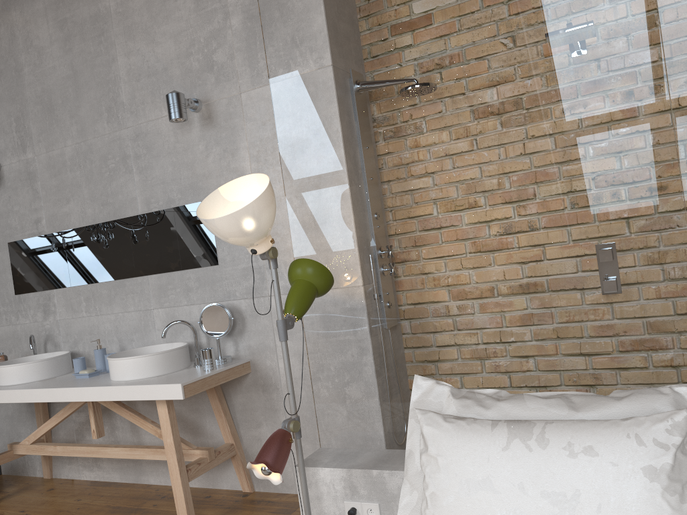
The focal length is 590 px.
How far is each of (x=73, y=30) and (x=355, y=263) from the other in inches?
109

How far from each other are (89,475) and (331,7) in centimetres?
342

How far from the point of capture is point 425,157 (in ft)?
7.13

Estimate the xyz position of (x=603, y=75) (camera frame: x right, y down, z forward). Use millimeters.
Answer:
(827, -580, 1893)

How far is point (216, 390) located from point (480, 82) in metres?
2.24

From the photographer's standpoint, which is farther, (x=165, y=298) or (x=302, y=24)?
(x=165, y=298)

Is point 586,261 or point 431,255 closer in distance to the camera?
point 586,261

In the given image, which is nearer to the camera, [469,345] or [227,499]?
[469,345]

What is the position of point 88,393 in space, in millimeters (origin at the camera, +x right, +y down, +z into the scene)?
(-1346, 722, 3145)

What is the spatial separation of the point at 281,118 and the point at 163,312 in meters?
1.72

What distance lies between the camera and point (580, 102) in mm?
1930

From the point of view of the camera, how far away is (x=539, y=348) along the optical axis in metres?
2.04

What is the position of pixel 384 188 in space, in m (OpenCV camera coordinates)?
(0.16, -0.26, 2.25)

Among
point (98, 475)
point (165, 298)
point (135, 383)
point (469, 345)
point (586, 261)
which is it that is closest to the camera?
point (586, 261)

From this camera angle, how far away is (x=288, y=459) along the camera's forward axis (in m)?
3.29

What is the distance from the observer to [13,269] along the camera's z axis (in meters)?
4.23

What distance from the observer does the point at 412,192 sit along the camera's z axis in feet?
7.23

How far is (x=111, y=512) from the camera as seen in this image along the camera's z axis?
11.1 ft

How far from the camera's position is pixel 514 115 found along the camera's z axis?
2024 millimetres

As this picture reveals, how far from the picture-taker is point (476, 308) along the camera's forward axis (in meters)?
2.13

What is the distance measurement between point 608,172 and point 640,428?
0.83m

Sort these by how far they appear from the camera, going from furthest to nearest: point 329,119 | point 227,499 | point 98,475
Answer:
point 98,475, point 227,499, point 329,119

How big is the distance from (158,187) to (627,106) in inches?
104
